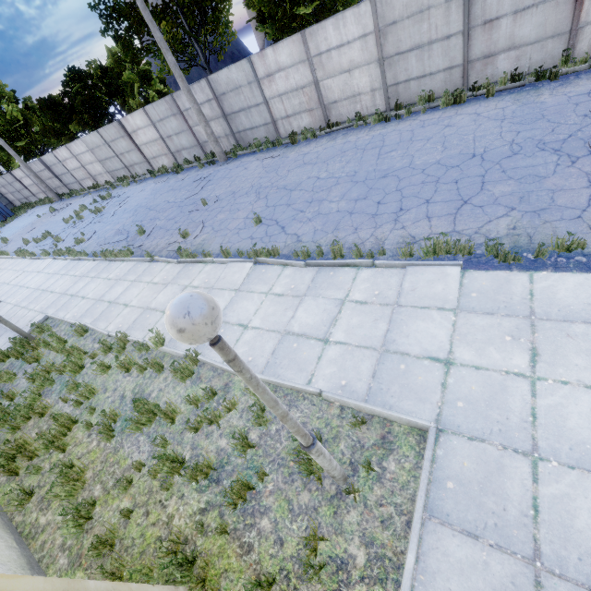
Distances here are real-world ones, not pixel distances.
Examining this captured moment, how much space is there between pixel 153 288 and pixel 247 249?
3.33m

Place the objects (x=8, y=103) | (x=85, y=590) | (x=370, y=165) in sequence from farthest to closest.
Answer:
(x=8, y=103)
(x=370, y=165)
(x=85, y=590)

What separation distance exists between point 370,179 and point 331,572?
911 centimetres

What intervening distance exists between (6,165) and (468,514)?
56.0 m

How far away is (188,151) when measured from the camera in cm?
1939

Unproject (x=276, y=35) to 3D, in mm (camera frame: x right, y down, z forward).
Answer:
(-856, -11752, 13359)

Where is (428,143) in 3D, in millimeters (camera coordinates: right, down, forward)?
(4232, -4851, 9438)

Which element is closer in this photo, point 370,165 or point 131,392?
point 131,392

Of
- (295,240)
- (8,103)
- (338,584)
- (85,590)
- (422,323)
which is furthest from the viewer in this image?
(8,103)

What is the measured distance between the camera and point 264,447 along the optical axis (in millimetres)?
4520

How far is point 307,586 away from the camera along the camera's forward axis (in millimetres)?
3256

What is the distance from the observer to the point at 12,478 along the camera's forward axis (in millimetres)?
5969

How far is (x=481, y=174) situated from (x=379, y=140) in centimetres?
482

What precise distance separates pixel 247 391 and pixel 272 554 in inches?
92.2

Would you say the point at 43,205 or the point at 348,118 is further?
the point at 43,205

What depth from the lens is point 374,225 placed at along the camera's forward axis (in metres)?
7.43

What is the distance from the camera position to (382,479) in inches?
145

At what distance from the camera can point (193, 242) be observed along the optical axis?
35.3 ft

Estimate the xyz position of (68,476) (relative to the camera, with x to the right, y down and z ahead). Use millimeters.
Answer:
(-3941, 3154, 5137)

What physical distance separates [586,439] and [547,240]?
347 centimetres

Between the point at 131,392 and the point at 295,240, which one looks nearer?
the point at 131,392

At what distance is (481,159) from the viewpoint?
774cm

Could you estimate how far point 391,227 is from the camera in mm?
7121
